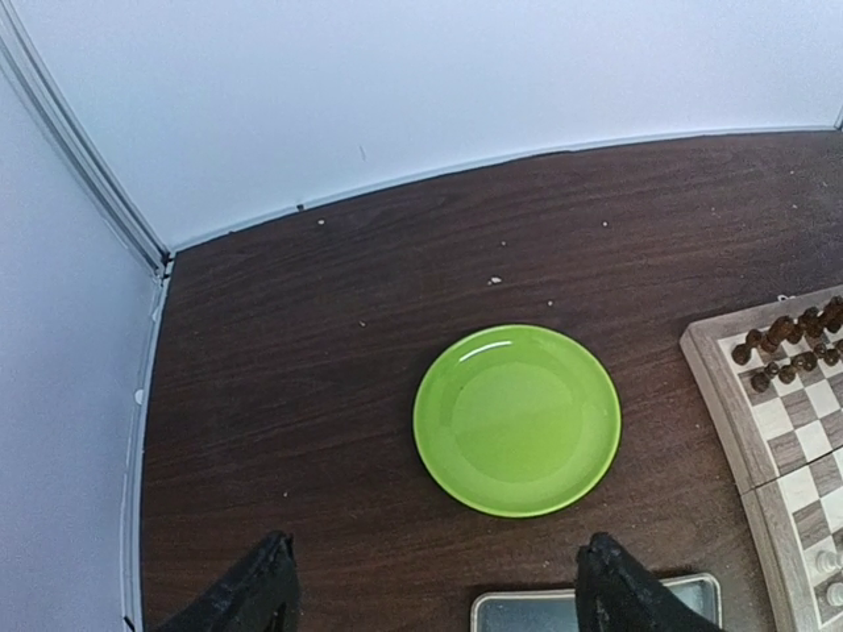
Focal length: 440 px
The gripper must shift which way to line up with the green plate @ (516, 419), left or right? right
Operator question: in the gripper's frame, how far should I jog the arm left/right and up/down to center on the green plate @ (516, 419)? 0.059 metres right, 0.107 metres down
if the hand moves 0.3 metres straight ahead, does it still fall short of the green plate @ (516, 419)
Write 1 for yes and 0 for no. 0
